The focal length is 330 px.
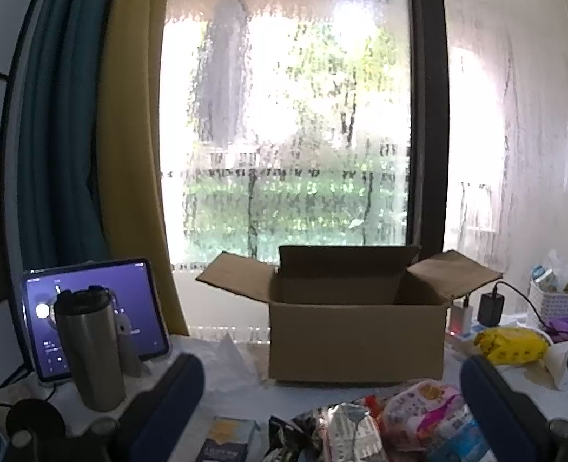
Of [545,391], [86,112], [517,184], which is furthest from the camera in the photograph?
[517,184]

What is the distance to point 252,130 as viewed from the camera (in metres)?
0.687

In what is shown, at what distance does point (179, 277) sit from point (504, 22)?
1.070 metres

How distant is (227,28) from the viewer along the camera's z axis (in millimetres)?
647

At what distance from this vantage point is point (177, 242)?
2.369 feet

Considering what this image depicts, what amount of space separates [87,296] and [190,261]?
374 mm

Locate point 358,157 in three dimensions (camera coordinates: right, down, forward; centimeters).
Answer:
(15.8, -16.4, 70.1)

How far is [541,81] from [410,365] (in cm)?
84.0

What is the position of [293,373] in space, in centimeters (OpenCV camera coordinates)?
(1.0, 19.9, 43.5)

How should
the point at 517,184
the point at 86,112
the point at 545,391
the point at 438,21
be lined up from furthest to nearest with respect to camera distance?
the point at 517,184, the point at 438,21, the point at 86,112, the point at 545,391

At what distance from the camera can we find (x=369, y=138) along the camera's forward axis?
69.6cm

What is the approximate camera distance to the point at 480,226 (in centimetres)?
70.0

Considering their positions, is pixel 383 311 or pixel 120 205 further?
pixel 120 205

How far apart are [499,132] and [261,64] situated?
22.95 inches

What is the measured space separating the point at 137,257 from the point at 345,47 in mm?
616

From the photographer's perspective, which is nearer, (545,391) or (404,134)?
(545,391)

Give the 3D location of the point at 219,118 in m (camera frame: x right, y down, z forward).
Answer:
(-0.142, -0.244, 0.681)

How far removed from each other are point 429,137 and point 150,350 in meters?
0.689

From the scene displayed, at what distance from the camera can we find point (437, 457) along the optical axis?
245 mm

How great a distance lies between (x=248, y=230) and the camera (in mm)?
720

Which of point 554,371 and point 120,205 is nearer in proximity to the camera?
point 554,371

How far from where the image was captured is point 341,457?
0.249 m

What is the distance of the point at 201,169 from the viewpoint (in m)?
0.697
